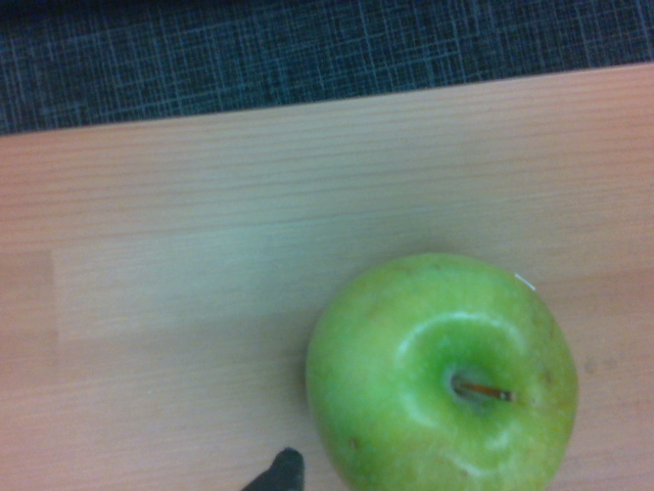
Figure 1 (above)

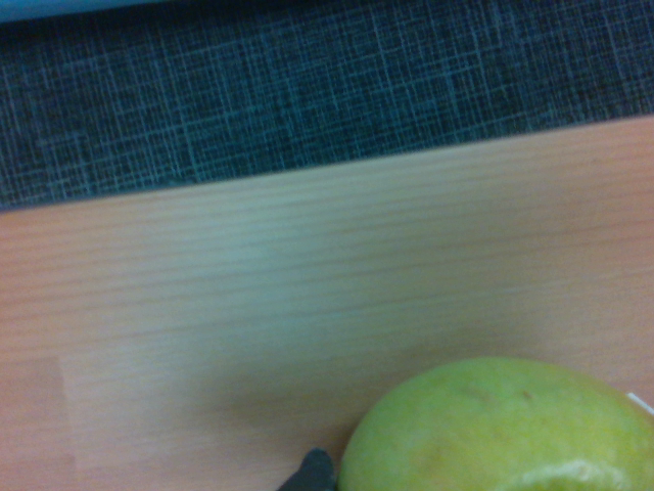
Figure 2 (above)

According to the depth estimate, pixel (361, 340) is 14.4 cm from the camera.
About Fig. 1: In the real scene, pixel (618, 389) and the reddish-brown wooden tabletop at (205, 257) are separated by 14.1 cm, point to point.
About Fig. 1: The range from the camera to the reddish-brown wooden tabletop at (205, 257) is 19.8 cm.
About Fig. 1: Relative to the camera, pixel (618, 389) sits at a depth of 20.5 cm.
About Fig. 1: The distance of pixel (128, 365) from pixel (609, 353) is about 15.7 cm.
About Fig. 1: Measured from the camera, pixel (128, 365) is 20.1 cm away.
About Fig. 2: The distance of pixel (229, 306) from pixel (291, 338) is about 1.6 cm.
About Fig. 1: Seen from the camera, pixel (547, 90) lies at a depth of 20.3 cm.
